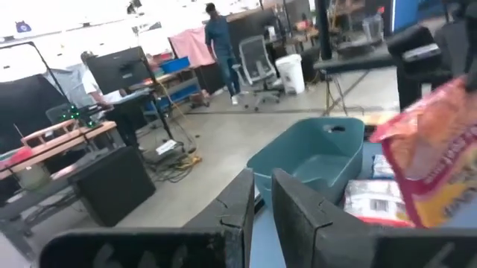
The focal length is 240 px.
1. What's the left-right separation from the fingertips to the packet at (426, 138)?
Right 5.8 in.
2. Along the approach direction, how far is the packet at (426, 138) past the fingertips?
Approx. 3.6 in.
